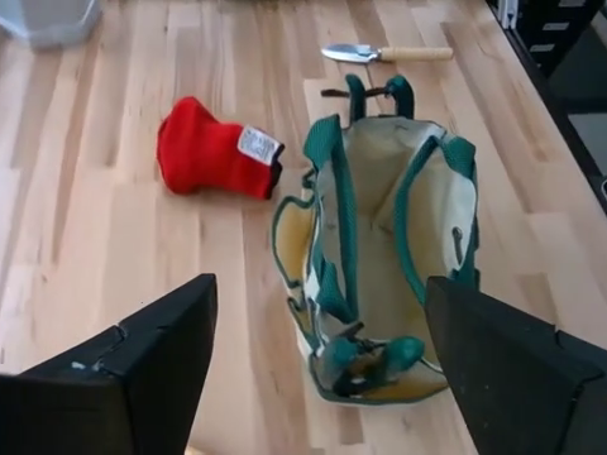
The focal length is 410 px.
Distance and direction, both horizontal and vertical, from the gripper's aim to the bag located at [367, 360]? [centimeters]
right: 3.4 / down: 8.8
How far must the end effector move forward until its tips are level with the bag located at [367, 360]? [centimeters] Number only.
9.0
